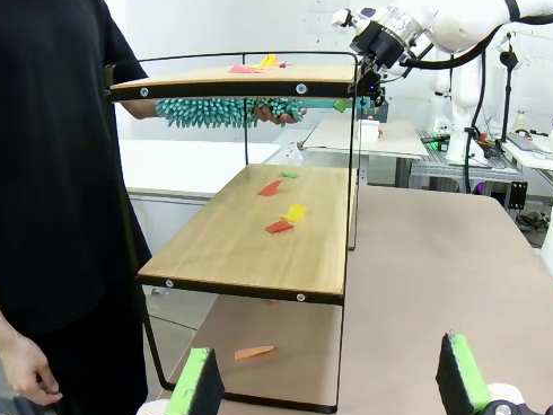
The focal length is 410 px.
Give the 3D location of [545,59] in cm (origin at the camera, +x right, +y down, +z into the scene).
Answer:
(231.5, -136.6, 287.2)

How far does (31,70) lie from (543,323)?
0.834 meters

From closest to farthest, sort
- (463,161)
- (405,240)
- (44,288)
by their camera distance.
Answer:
(44,288) → (405,240) → (463,161)

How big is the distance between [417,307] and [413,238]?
0.248 m

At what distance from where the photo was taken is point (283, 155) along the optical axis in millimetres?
1580

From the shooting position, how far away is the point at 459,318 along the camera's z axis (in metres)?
0.549

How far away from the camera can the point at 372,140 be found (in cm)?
198.7

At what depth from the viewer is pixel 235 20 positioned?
130.77 inches

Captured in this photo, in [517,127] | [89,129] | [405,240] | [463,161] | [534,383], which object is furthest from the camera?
[517,127]

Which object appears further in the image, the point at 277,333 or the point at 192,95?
the point at 277,333

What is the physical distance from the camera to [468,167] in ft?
5.900

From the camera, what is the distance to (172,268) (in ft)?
1.287

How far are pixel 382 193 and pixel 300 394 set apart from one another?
72.7cm

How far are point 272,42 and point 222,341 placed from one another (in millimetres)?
3265

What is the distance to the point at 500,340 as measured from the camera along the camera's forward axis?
0.496 metres

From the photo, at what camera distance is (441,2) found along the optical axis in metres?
0.651

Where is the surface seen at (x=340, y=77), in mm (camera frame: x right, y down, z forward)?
(47, -100, 297)

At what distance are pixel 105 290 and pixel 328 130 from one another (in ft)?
5.852

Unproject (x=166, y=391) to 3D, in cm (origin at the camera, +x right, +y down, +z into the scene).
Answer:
(-13.5, 21.7, 44.1)

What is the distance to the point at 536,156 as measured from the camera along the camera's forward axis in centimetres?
195.9

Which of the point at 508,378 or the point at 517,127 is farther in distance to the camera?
the point at 517,127

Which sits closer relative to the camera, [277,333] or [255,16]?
[277,333]

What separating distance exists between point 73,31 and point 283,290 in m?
0.516
